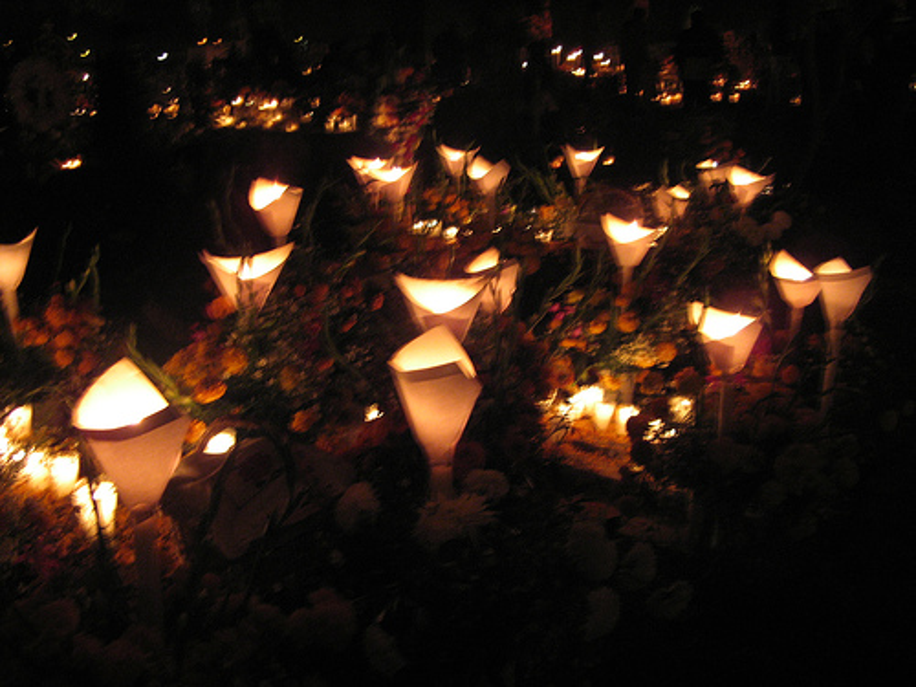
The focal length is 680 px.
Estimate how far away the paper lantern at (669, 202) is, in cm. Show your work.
Edges: (665, 185), (665, 223)
Physical size ≈ 26.3 cm
Apparent size = 223 - 185 = 38 px
Depth = focal length * physical size / apparent size = 680 * 26.3 / 38 = 470.6 cm
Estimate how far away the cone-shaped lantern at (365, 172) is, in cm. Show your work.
Edges: (346, 162), (388, 162)
Physical size ≈ 33.6 cm
Apparent size = 388 - 346 = 42 px
Depth = focal length * physical size / apparent size = 680 * 33.6 / 42 = 544.0 cm
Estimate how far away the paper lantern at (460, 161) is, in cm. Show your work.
Edges: (436, 148), (479, 148)
Physical size ≈ 36.7 cm
Apparent size = 479 - 436 = 43 px
Depth = focal length * physical size / apparent size = 680 * 36.7 / 43 = 580.4 cm
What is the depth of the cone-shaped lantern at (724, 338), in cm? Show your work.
Edges: (724, 310), (724, 375)
Physical size ≈ 24.5 cm
Apparent size = 375 - 310 = 65 px
Depth = focal length * physical size / apparent size = 680 * 24.5 / 65 = 256.3 cm
